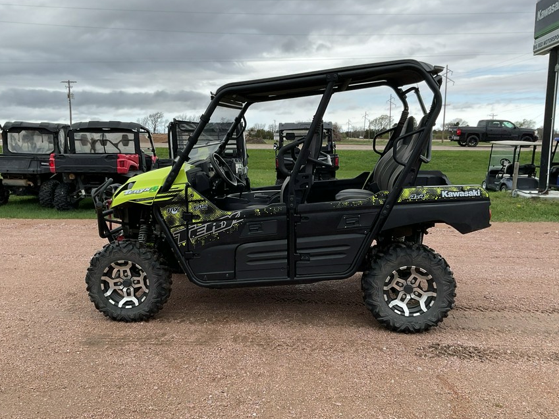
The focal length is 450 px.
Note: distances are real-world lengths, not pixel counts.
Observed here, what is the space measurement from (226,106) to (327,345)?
2.30 metres

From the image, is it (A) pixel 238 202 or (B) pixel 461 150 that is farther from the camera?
(B) pixel 461 150

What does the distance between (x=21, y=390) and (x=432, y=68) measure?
3.68 metres

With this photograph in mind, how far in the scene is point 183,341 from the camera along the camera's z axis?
140 inches

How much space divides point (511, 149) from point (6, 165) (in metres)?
14.4

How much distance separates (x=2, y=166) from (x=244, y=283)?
8.83m

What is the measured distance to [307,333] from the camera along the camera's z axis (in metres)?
3.68

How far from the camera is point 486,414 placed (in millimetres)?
2608

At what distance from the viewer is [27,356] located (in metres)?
3.34

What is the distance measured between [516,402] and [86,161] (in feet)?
29.6

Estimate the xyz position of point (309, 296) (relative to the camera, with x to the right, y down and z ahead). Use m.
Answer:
(0.30, 0.88, 4.49)

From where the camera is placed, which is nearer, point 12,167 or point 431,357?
point 431,357

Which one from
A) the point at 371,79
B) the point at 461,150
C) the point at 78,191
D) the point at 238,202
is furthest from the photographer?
the point at 461,150

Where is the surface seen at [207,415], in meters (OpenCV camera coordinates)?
(-0.43, 1.22, 2.63)

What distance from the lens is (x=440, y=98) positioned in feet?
11.1

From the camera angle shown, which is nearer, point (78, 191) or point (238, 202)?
point (238, 202)

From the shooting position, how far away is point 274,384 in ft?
9.65

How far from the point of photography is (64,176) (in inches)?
386

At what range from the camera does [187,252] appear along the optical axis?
3.76m

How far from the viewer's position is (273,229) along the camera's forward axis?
12.1ft

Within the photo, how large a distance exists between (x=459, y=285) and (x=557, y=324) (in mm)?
1103

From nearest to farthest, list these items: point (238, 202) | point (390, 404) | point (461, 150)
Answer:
point (390, 404), point (238, 202), point (461, 150)

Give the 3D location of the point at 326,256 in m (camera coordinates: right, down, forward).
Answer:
(0.39, 0.39, 3.70)
